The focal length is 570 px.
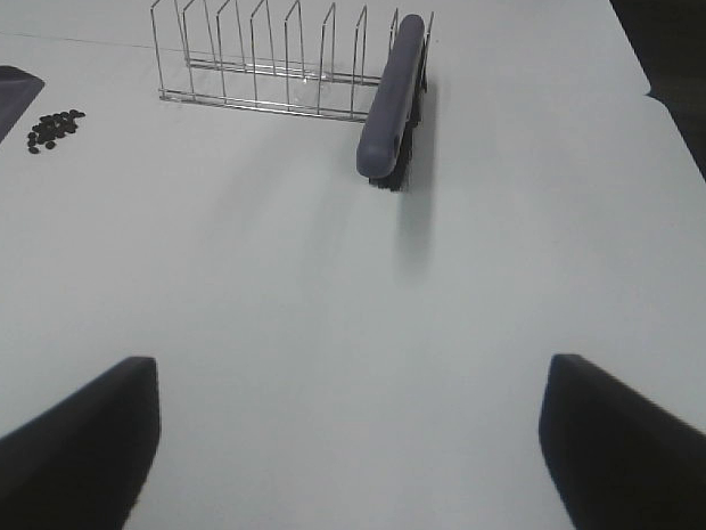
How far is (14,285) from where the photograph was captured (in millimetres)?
461

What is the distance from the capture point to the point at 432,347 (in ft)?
1.442

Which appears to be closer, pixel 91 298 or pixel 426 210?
pixel 91 298

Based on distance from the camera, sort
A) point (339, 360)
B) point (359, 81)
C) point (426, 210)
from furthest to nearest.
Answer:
point (359, 81) > point (426, 210) > point (339, 360)

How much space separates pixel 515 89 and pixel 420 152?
0.632 feet

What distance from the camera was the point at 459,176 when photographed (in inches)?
23.31

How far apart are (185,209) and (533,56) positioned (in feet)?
1.743

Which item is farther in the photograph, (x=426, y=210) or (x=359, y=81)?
(x=359, y=81)

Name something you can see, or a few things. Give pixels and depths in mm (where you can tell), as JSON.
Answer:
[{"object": "wire rack", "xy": [271, 67]}, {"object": "brush", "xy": [393, 102], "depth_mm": 443}]

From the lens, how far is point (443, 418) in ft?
1.306

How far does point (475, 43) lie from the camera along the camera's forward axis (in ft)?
2.628

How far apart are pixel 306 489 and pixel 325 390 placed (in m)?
0.070

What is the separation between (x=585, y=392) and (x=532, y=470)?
30.4 centimetres

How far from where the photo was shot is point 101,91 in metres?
0.670

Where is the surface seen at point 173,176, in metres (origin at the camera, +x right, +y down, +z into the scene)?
(-0.179, -0.089, 0.568)

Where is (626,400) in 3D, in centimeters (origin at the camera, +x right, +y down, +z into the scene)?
(4.5, 2.2, 9.5)

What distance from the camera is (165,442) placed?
109 mm

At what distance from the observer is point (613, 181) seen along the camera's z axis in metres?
0.595
